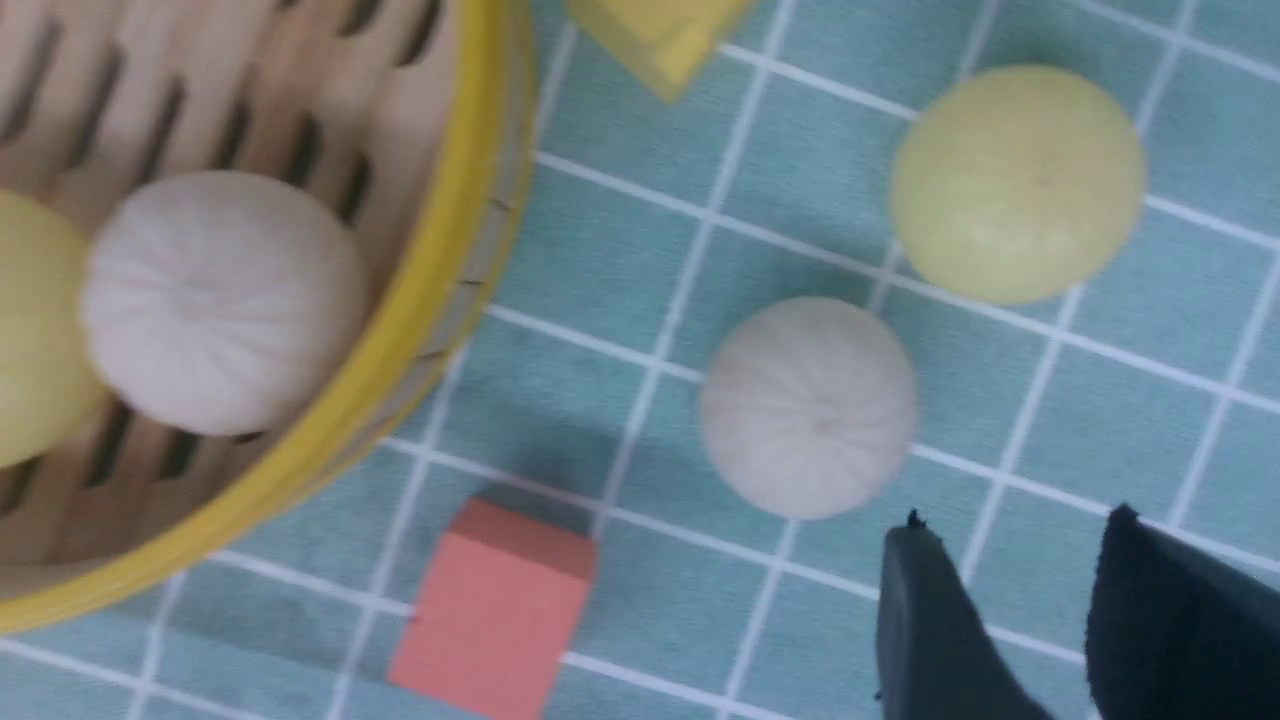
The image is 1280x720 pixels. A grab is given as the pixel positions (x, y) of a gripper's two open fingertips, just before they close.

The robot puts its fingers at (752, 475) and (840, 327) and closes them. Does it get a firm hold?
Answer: No

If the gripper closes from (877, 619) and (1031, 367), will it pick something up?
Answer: No

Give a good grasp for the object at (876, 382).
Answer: [[720, 527], [873, 273]]

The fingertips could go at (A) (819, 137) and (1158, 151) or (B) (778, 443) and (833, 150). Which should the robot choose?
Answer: A

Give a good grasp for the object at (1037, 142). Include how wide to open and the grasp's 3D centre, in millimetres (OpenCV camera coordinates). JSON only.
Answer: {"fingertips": [[936, 49], [1033, 341]], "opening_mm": 76, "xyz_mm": [81, -44, 225]}

